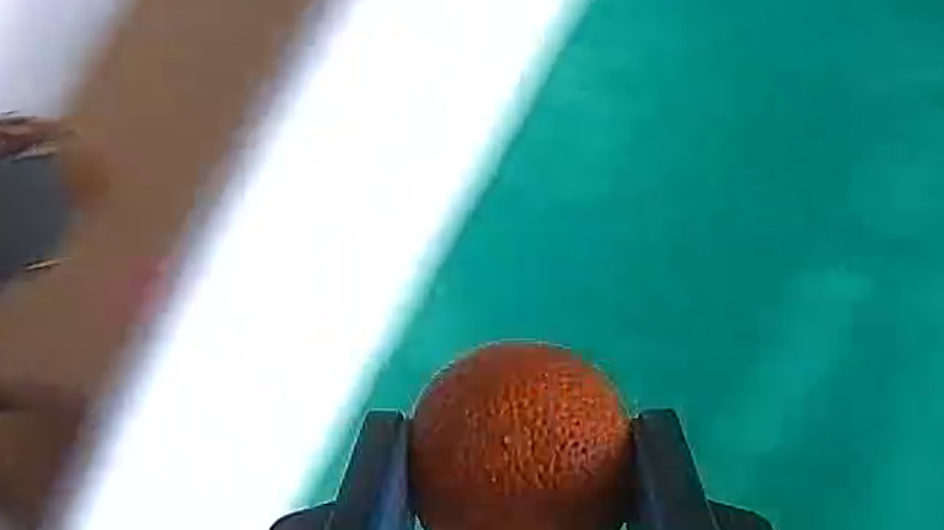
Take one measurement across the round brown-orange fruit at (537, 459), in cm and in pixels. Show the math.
Real size ≈ 2.9 cm
Edges: (408, 459), (629, 459)
Size in the image = 629 - 408 = 221 px
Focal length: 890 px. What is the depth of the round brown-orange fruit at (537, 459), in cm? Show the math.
Distance from the camera = focal length * real size / size in the image = 890 * 2.9 / 221 = 11.7 cm
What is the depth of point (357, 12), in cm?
27.8
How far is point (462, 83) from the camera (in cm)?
32.5
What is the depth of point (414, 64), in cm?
30.5
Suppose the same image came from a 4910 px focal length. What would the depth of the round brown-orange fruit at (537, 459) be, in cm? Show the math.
Distance from the camera = focal length * real size / size in the image = 4910 * 2.9 / 221 = 64.4 cm
